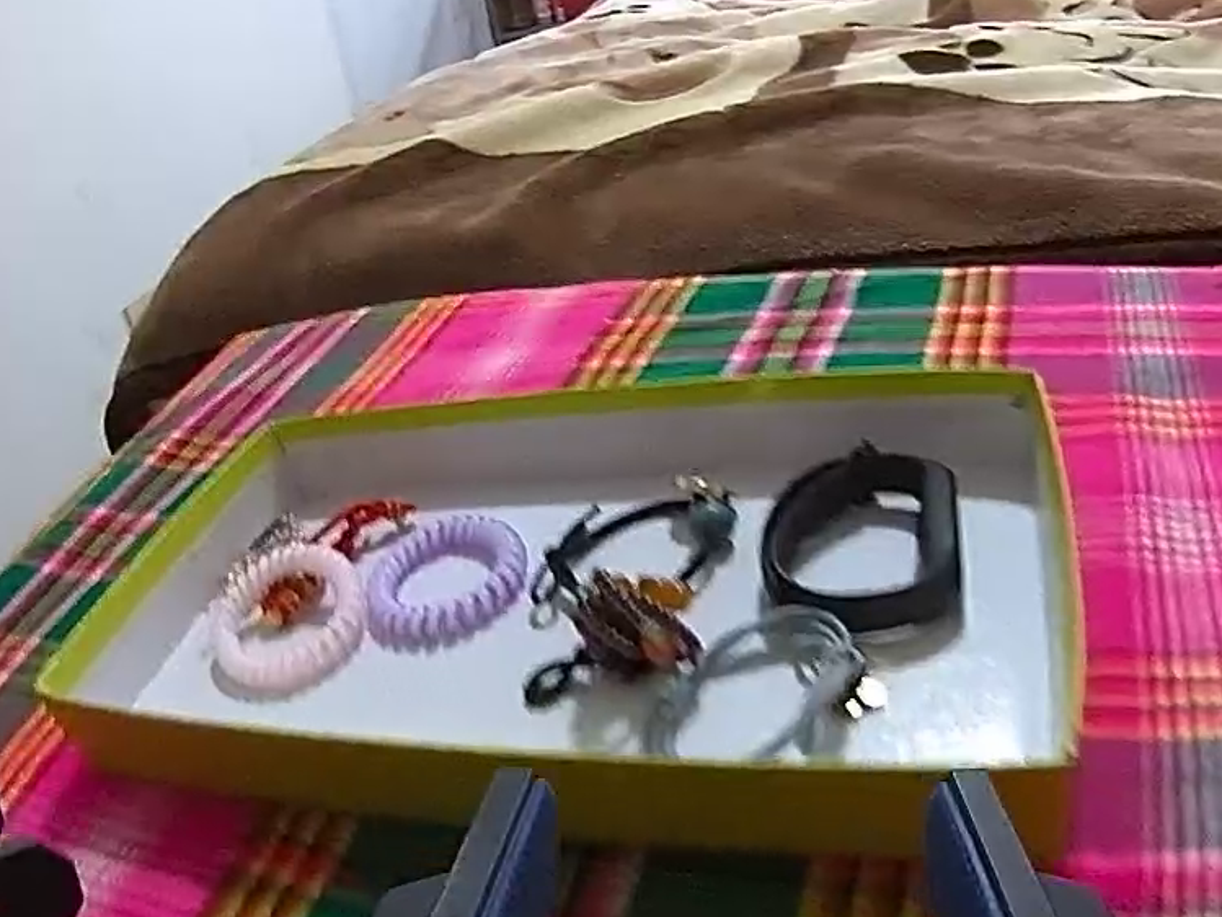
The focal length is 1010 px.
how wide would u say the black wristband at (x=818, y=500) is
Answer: 5.3 cm wide.
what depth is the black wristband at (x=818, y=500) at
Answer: The camera is 28.5 cm from the black wristband at (x=818, y=500).
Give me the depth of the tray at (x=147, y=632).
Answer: The depth is 29.3 cm.
